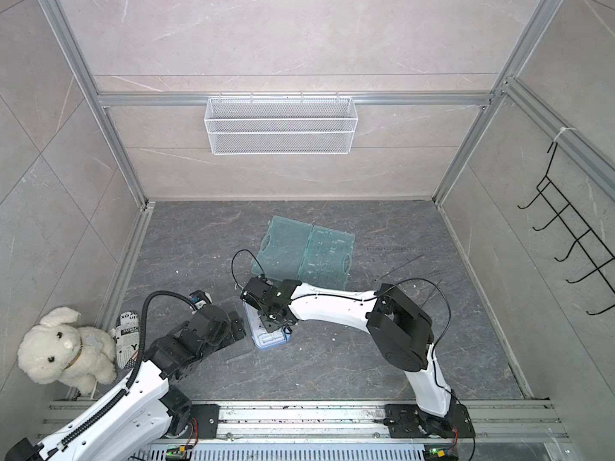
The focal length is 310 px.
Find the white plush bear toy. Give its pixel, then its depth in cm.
(88, 358), 76.2 cm
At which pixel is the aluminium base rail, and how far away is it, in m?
(239, 421), 0.765 m
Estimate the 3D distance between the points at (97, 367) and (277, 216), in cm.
71.7
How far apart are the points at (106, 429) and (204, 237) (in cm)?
70.9
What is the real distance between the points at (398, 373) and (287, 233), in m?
0.55
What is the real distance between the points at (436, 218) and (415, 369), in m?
0.82
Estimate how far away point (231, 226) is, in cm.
115.4
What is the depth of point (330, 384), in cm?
80.8
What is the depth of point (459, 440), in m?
0.73
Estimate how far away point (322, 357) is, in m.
0.85
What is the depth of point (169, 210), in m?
1.21
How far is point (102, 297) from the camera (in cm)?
102.3
